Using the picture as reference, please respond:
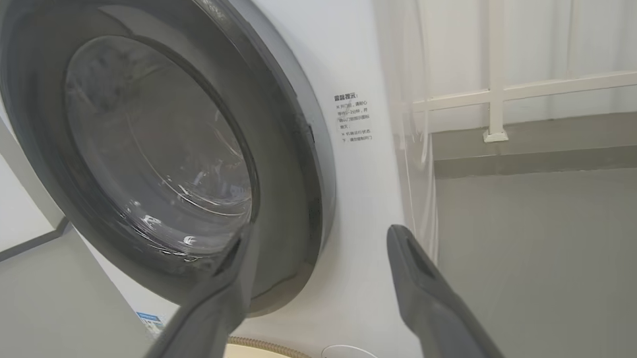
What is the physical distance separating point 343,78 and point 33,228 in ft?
6.380

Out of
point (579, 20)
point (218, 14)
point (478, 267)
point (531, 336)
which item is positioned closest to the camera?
point (218, 14)

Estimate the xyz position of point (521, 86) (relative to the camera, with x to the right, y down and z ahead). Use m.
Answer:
(0.677, -0.308, 1.108)

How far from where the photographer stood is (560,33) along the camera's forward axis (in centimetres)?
104.0

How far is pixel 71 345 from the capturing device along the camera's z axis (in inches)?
32.45

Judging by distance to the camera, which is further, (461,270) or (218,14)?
(461,270)

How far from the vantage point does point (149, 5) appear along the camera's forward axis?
11.33 inches

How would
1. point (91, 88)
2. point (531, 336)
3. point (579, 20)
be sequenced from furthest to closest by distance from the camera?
point (579, 20) → point (531, 336) → point (91, 88)

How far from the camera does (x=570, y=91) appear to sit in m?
1.070

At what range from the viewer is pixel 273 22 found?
0.979 feet

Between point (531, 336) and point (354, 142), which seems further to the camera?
point (531, 336)

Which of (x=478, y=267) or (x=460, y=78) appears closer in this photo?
(x=478, y=267)

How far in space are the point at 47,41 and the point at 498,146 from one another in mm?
1189

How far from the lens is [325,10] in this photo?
28.0 centimetres

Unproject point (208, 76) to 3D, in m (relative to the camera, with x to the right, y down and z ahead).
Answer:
(-0.101, -0.094, 0.301)

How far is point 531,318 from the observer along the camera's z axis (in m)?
0.598

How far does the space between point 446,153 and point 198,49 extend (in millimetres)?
1043

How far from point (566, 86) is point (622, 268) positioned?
658 millimetres

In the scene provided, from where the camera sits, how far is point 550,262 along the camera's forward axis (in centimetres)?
71.1

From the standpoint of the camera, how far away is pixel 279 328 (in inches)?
20.37

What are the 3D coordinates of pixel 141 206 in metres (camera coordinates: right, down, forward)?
(-0.289, 0.045, 0.513)

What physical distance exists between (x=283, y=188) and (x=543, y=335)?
0.574 metres

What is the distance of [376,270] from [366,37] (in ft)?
0.848
